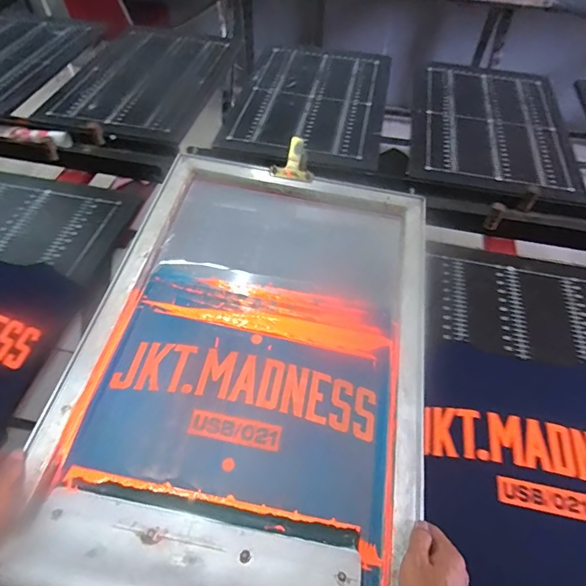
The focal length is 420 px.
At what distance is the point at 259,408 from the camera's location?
1.840 feet

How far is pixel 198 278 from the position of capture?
25.98 inches

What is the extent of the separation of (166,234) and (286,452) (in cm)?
39.7

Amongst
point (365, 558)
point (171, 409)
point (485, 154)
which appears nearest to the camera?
point (365, 558)

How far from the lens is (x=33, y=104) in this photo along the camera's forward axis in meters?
1.13

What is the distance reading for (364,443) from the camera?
1.781 feet

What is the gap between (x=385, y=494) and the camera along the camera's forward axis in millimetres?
510

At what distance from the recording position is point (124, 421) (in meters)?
0.53

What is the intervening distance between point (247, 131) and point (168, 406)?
28.41 inches

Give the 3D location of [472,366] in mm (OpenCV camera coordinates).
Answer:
(283, 116, 662)

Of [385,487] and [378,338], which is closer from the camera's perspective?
[385,487]

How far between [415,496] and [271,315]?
30.9 cm

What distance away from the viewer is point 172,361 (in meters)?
0.58

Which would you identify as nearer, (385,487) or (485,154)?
(385,487)

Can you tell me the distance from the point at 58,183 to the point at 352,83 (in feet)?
2.62

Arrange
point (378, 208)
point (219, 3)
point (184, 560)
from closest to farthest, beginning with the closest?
point (184, 560) < point (378, 208) < point (219, 3)

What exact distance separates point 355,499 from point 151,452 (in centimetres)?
25.7

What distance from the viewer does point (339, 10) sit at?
207.2cm

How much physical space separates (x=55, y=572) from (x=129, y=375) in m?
0.23

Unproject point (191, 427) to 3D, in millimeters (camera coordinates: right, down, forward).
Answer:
(-131, 173, 539)

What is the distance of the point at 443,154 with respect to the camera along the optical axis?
3.227 ft

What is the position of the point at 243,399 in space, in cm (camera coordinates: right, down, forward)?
(-6.7, 14.4, 56.5)

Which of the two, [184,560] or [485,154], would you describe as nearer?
[184,560]
